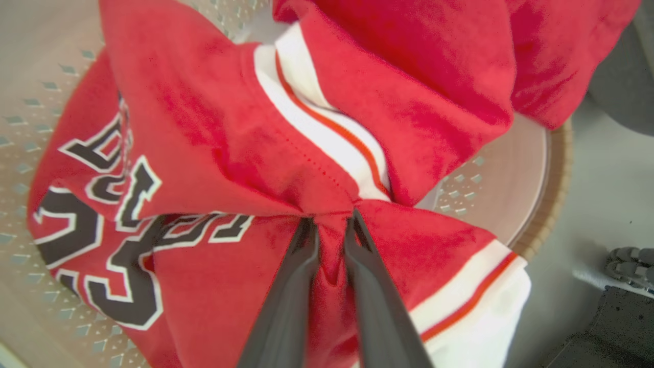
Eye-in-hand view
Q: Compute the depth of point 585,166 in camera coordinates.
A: 339 mm.
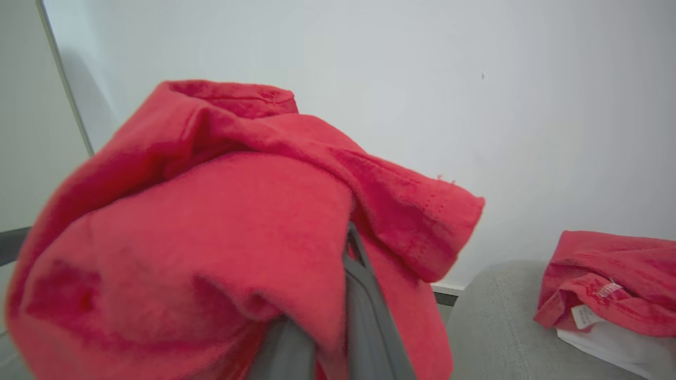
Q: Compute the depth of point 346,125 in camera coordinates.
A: 603 mm.
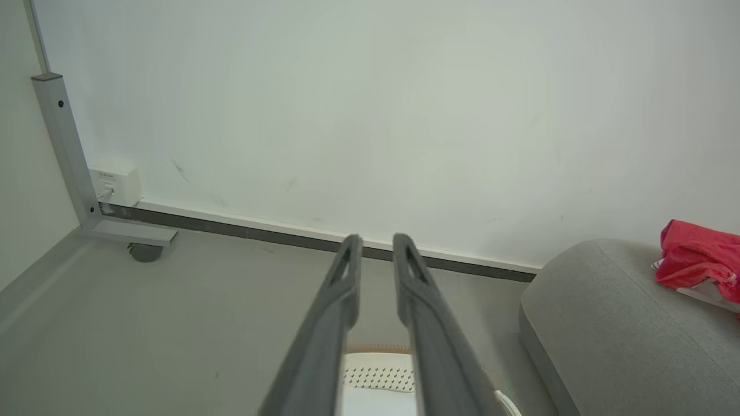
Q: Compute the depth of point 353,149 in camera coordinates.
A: 666 mm.
